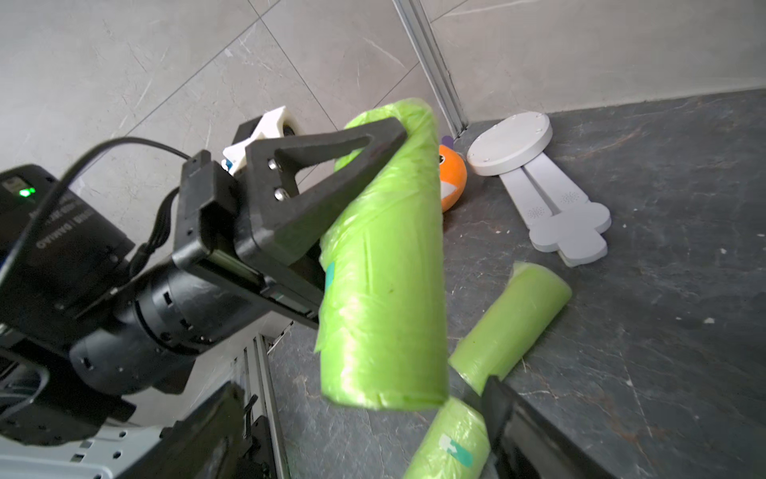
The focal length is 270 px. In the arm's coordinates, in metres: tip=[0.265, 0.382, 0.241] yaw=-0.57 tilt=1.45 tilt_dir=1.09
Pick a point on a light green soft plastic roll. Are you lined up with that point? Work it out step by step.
Light green soft plastic roll: pixel (381, 340)
Going straight down, the gripper lands at: (370, 393)
Gap right in the image ~ 0.013 m
Gap up in the image ~ 0.008 m
Image right, in the arm's axes = (cos(yaw), sin(yaw)) = (cos(-0.57), sin(-0.57)) = (0.842, -0.540)
Image up, in the arm's axes = (-sin(yaw), cos(yaw)) = (0.540, 0.842)
Move = gap right * image right + gap up * image up = 0.013 * (0.842, -0.540) + 0.008 * (0.540, 0.842) = (0.015, 0.000) m
New position = tip + move = (0.265, 0.382) + (0.015, 0.000) = (0.280, 0.382) m
Length of the move = sqrt(0.015**2 + 0.000**2) = 0.015 m
Lined up (within 0.02 m)? 0.015 < 0.02, so yes
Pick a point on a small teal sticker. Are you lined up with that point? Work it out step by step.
Small teal sticker: pixel (448, 444)
Going straight down, the gripper lands at: (370, 393)
Gap right in the image ~ -0.040 m, after correcting for the viewing angle (in raw pixels, the point is right of the landing spot)
Gap up in the image ~ 0.048 m, after correcting for the viewing angle (in raw pixels, the point is below the landing spot)
Image right, in the arm's axes = (cos(yaw), sin(yaw)) = (cos(-0.57), sin(-0.57)) = (0.842, -0.540)
Image up, in the arm's axes = (-sin(yaw), cos(yaw)) = (0.540, 0.842)
Move = gap right * image right + gap up * image up = -0.040 * (0.842, -0.540) + 0.048 * (0.540, 0.842) = (-0.008, 0.062) m
New position = tip + move = (0.265, 0.382) + (-0.008, 0.062) = (0.257, 0.444) m
Length of the move = sqrt((-0.008)**2 + 0.062**2) = 0.063 m
Lined up (within 0.02 m)? 0.063 >= 0.02, so no
